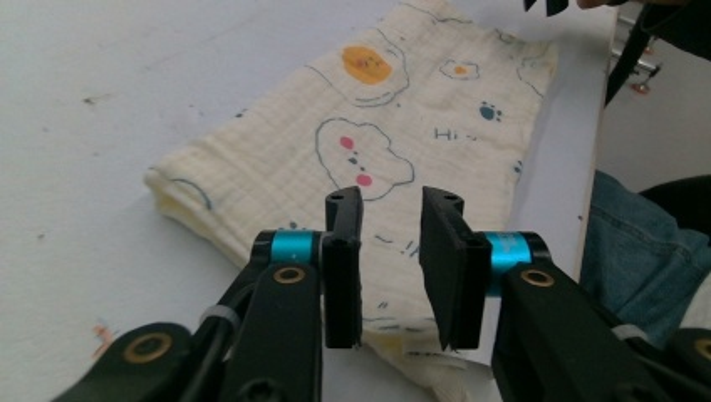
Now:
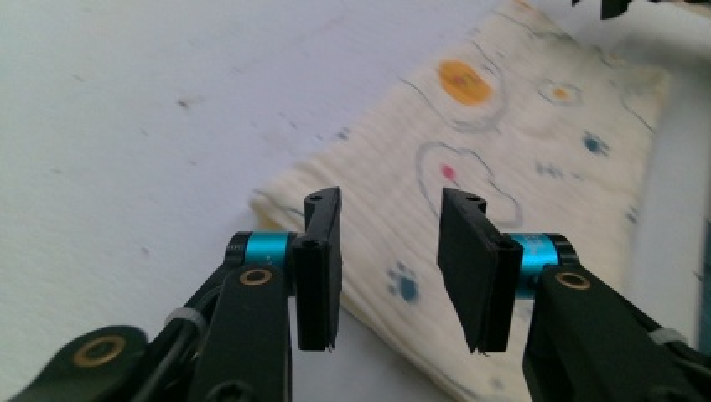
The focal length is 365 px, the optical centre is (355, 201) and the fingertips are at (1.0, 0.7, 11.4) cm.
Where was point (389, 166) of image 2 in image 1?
[285, 139]
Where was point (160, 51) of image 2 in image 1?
[66, 54]
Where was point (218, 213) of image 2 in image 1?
[121, 197]
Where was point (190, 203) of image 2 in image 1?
[92, 190]
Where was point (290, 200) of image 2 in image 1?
[181, 173]
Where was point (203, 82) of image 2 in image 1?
[111, 81]
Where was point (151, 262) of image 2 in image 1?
[46, 246]
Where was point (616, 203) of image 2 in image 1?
[505, 158]
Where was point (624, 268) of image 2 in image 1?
[508, 211]
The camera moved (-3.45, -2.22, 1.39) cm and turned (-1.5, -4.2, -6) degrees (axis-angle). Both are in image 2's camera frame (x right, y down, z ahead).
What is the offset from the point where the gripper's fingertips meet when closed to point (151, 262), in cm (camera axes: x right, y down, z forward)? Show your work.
In image 1: (46, 246)
Lens distortion: small
With the camera's turn undone = (46, 246) rotated by (1.5, 4.2, 6) degrees = (87, 205)
Parallax in x = 87 − 151 = -64 px
Pixels from centre = 87 − 355 = -268 px
Depth = (focal length × move right − pixels from centre × move ahead) ÷ parallax = (365 × (-3.45) − (-268) × 1.39) ÷ (-64) = (-1259.25 − (-372.52)) ÷ (-64) = -886.73 ÷ (-64) = 13.9 cm
Right of the camera = (x − centre x) × depth ÷ focal length = (151 − 355) × 13.9 ÷ 365 = -7.8 cm
Down from the camera = (y − centre y) × depth ÷ focal length = (262 − 201) × 13.9 ÷ 365 = 2.3 cm
From the fingertips = (right, down, depth) − fingertips = (-7.8, 2.3, 13.9) − (1.0, 0.7, 11.4) = (-8.8, 1.6, 2.5) cm
Between the fingers? no
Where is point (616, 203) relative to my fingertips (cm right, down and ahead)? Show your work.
In image 1: (505, 158)
Lens distortion: small
With the camera's turn undone = (505, 158) rotated by (1.5, 4.2, 6) degrees = (542, 165)
Parallax in x = 542 − 616 = -74 px
Pixels from centre = 542 − 355 = 187 px
Depth = (focal length × move right − pixels from centre × move ahead) ÷ parallax = (365 × (-3.45) − 187 × 1.39) ÷ (-74) = (-1259.25 − 259.93) ÷ (-74) = -1519.18 ÷ (-74) = 20.5 cm
Right of the camera = (x − centre x) × depth ÷ focal length = (616 − 355) × 20.5 ÷ 365 = 14.7 cm
Down from the camera = (y − centre y) × depth ÷ focal length = (203 − 201) × 20.5 ÷ 365 = 0.1 cm
From the fingertips = (right, down, depth) − fingertips = (14.7, 0.1, 20.5) − (1.0, 0.7, 11.4) = (13.7, -0.6, 9.1) cm
Between the fingers? no
